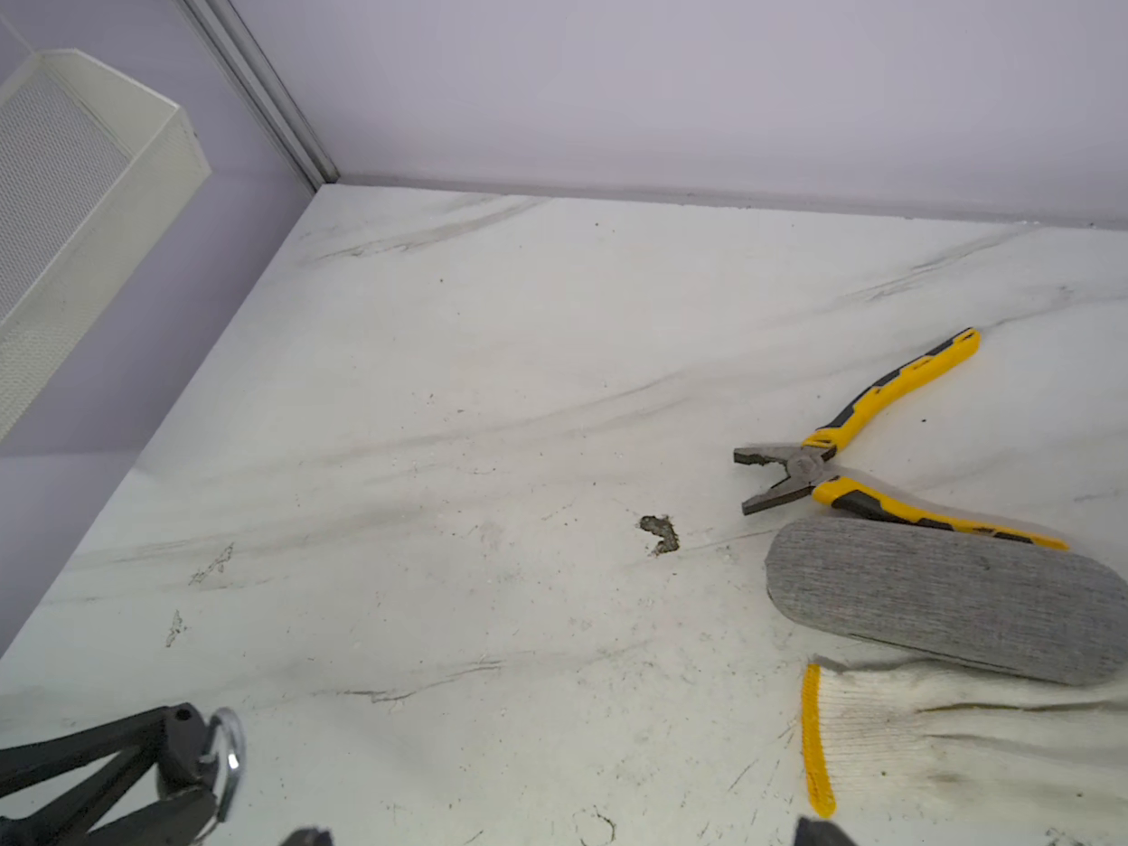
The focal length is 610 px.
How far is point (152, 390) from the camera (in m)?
0.636
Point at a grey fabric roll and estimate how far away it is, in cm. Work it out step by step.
Position in the image: (1002, 606)
Endpoints: (941, 656), (964, 534)
Apparent span = √((964 - 941)² + (656 - 534)²) = 124 px
Actual span ≈ 5.9 cm
Depth = focal length · actual span / apparent span = 610 · 5.9 / 124 = 29.0 cm
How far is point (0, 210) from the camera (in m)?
0.480
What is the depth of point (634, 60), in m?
0.465
